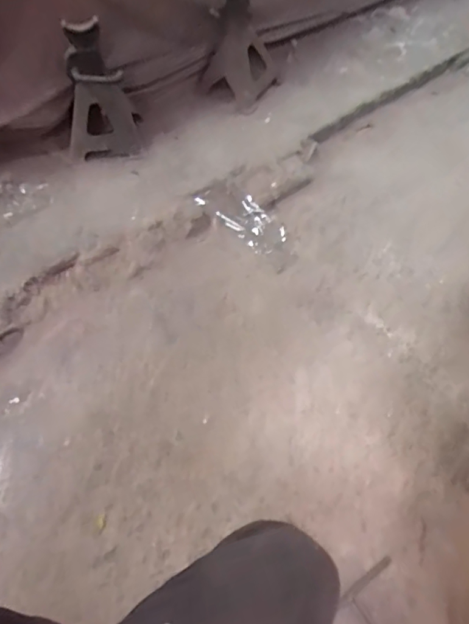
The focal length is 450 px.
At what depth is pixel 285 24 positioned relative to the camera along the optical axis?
130.0 cm

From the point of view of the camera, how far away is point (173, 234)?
102.5 cm

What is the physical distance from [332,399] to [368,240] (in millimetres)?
393

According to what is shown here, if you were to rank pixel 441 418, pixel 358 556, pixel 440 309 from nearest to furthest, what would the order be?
pixel 358 556 < pixel 441 418 < pixel 440 309

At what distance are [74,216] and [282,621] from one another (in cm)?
90.6

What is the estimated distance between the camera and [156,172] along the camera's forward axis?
42.45 inches

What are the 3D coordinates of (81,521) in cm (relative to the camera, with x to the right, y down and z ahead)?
(-26.7, 36.6, 78.8)

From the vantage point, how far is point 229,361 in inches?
35.29

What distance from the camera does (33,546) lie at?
0.77 m

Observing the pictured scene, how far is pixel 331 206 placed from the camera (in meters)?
1.09

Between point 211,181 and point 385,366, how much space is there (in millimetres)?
577

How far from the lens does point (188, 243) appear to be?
1.03 meters

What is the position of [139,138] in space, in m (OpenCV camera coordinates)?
(-0.233, -0.424, 1.107)

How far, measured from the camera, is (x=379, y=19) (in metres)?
1.35

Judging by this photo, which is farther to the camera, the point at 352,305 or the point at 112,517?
the point at 352,305

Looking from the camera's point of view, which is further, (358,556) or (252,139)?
(252,139)

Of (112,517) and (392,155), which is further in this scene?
(392,155)

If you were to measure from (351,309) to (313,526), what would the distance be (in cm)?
43.3

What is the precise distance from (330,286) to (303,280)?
0.06 m

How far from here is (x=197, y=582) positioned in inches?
21.03

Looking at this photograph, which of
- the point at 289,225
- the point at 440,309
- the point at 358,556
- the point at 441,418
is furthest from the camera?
the point at 289,225

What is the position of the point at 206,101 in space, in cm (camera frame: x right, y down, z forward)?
(-7.4, -55.3, 118.4)

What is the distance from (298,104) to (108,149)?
509 mm
